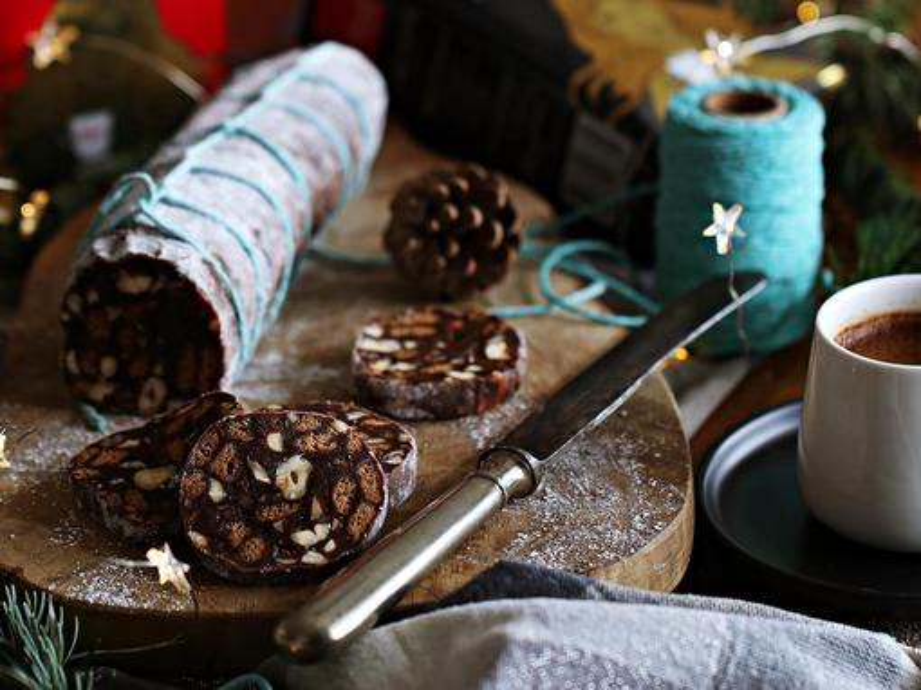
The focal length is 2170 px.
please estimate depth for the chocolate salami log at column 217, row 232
roughly 30 inches
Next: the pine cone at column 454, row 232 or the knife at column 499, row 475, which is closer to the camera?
the knife
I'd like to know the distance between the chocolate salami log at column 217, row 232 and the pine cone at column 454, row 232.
roughly 4 inches
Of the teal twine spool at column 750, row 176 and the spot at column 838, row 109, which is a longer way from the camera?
the spot at column 838, row 109
